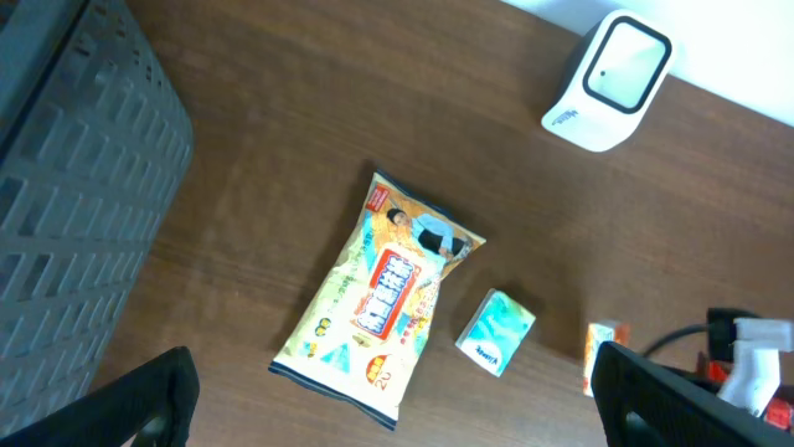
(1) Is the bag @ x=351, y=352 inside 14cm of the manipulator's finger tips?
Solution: No.
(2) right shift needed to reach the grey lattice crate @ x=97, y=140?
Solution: No.
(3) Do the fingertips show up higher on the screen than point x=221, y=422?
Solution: Yes.
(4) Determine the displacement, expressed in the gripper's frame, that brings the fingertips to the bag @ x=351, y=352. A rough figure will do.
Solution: 5cm left, 21cm down, 23cm forward.
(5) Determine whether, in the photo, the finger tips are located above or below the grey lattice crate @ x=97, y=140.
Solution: Below.
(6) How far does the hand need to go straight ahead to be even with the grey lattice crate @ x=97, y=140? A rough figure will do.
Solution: About 16cm.
